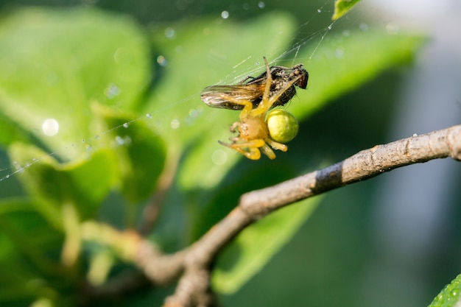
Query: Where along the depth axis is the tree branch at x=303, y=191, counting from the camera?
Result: 8.1 centimeters.
